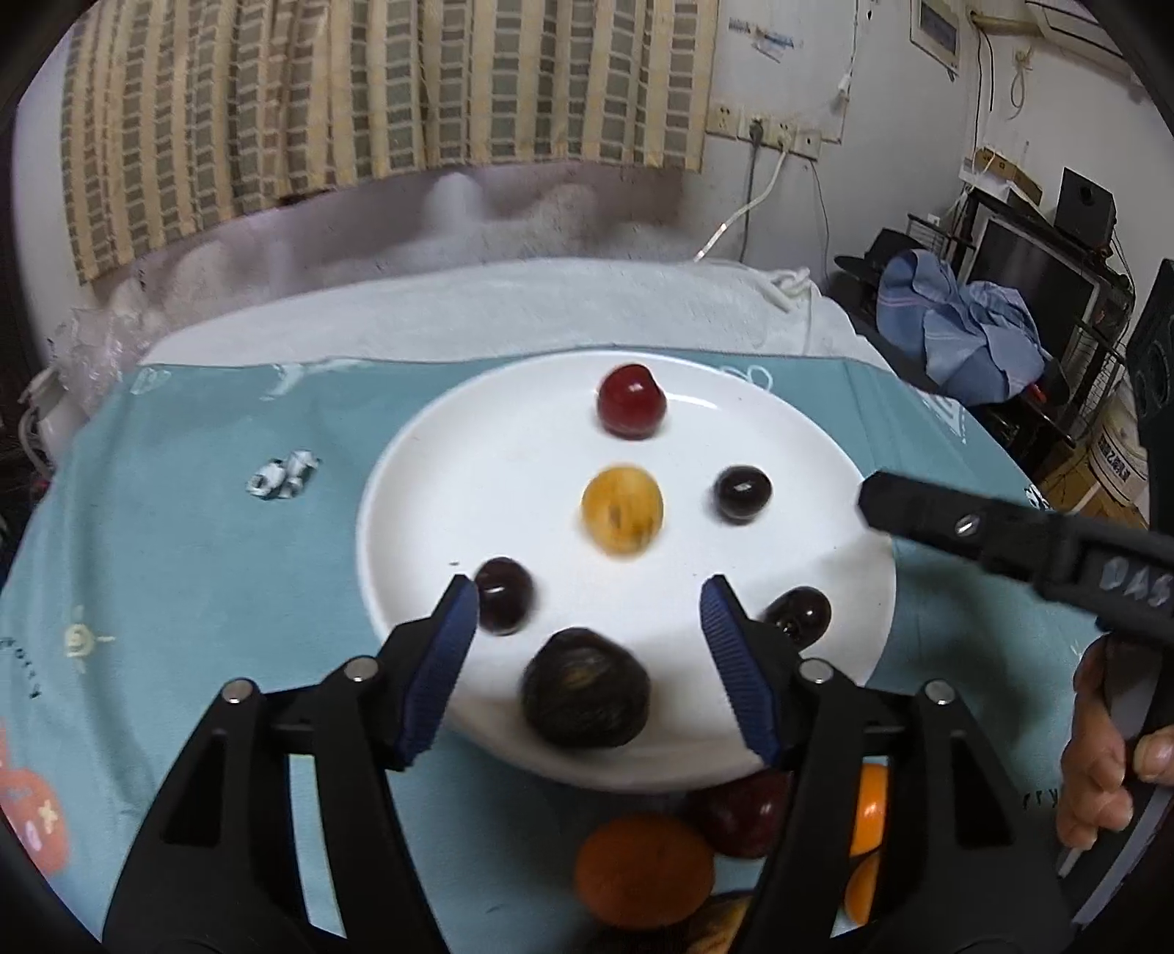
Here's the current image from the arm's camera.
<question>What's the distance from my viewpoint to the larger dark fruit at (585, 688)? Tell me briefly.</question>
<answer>Looks like 13.5 centimetres.</answer>
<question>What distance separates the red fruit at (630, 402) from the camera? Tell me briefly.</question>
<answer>25.5 centimetres or so.</answer>
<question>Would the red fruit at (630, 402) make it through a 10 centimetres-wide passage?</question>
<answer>yes</answer>
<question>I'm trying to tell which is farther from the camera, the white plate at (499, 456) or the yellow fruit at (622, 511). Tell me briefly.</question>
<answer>The white plate is more distant.</answer>
